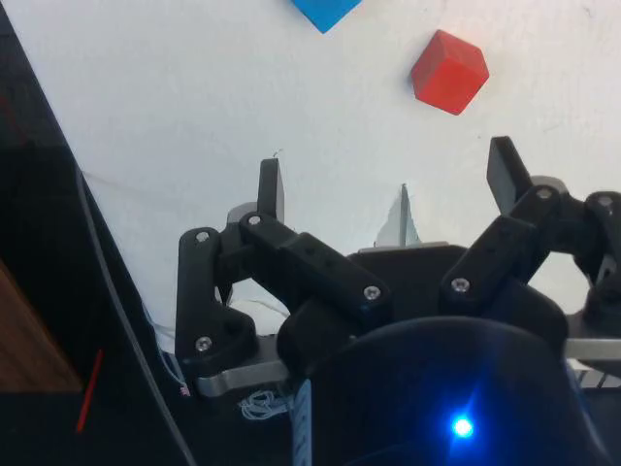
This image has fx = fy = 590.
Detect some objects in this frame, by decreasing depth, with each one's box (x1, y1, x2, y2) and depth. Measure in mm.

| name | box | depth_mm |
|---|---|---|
| thin red stick | [76, 349, 104, 434] | 1205 |
| brown wooden panel | [0, 260, 82, 392] | 1088 |
| coiled white cable | [239, 390, 293, 420] | 1056 |
| red cube | [411, 30, 489, 115] | 534 |

